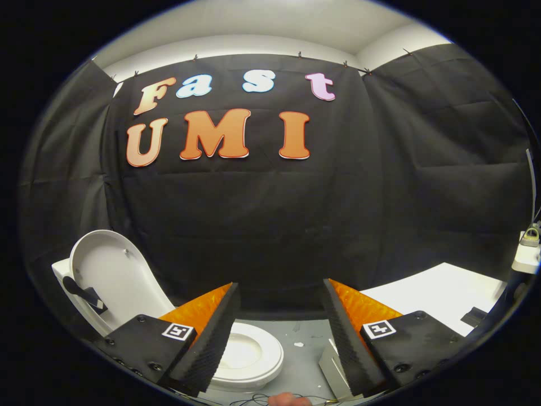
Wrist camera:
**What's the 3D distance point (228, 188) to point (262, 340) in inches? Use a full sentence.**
A straight line from point (228, 188) to point (262, 340) would be 35.4 in long.

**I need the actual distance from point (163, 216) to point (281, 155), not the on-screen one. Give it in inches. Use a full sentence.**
Point (163, 216) and point (281, 155) are 34.7 in apart.

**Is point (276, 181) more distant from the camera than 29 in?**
yes

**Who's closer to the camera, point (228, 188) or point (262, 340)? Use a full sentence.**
Looking at point (228, 188) and point (262, 340), what sits nearer the lens is point (262, 340).

